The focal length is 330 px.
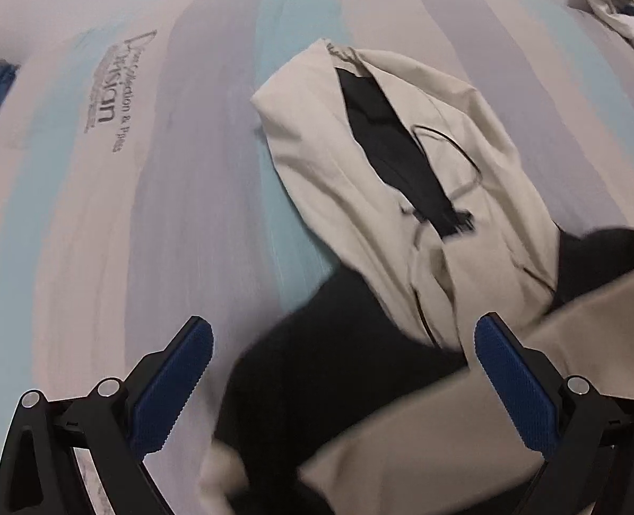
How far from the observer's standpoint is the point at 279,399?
0.21 meters

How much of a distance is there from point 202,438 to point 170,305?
0.11 meters

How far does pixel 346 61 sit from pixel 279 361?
297 mm

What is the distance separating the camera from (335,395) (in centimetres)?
20.6

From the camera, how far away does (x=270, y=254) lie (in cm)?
27.3

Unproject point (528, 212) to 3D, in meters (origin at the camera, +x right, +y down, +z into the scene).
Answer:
(0.184, -0.037, 0.243)

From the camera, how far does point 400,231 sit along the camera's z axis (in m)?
0.23

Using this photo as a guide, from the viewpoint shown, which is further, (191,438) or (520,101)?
(520,101)

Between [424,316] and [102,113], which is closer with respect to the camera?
[424,316]

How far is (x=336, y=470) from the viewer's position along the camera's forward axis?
0.519 feet

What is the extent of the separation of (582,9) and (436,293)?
97.2 centimetres

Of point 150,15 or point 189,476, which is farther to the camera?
point 150,15

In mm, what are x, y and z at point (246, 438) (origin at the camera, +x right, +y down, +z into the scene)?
(-44, 110, 175)

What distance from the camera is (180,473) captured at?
20.9 cm

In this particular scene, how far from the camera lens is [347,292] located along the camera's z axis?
0.764 ft

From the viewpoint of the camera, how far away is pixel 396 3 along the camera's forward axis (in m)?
0.41

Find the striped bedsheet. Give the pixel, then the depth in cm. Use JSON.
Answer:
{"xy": [144, 211], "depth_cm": 29.6}

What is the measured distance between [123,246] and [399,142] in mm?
288
